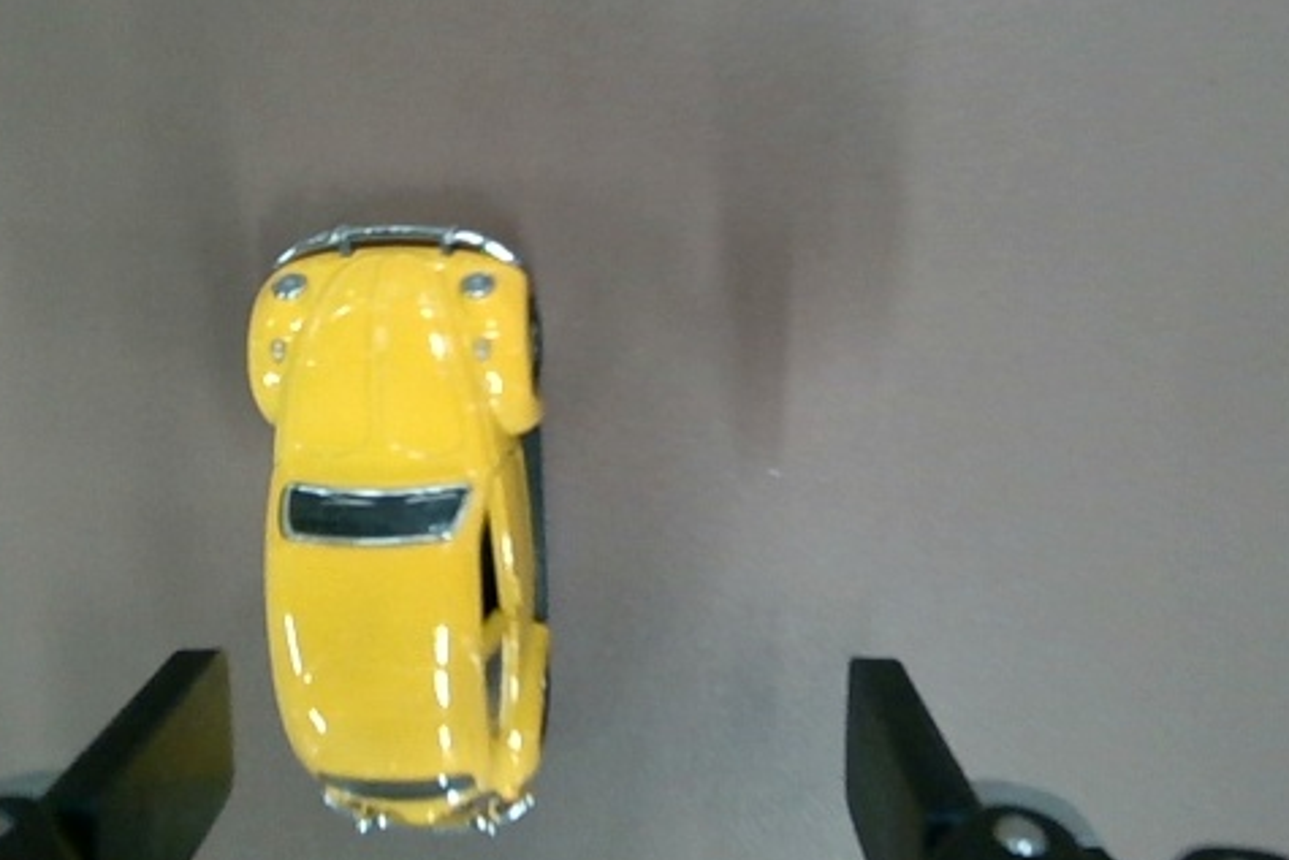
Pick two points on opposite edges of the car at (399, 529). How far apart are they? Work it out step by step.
Real span: about 4.8 cm
Edge pixels: (263, 533), (543, 525)
Span in pixels = sqrt((543 - 263)^2 + (533 - 525)^2) = 280 px
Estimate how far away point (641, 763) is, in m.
0.201
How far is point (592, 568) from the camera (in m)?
0.193
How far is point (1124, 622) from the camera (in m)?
0.191
